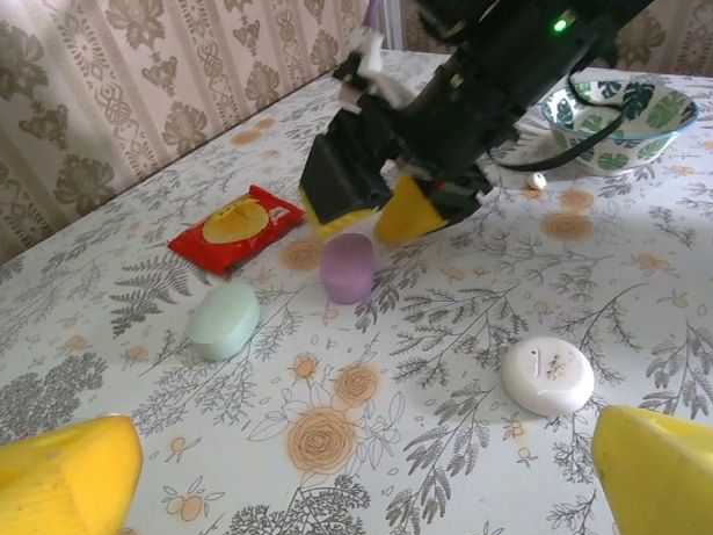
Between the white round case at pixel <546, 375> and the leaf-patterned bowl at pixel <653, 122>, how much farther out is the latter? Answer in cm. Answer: 16.7 cm
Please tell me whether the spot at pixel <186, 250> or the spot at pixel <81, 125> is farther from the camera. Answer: the spot at pixel <81, 125>
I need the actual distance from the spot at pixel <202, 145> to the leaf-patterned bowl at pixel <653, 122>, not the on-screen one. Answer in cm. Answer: 52.1 cm
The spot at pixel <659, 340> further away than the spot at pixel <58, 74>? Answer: nope
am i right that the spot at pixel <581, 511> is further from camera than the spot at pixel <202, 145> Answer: nope
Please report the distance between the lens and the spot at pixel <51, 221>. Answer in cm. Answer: 48.8 cm
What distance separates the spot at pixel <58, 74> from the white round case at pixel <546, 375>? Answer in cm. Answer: 52.1 cm
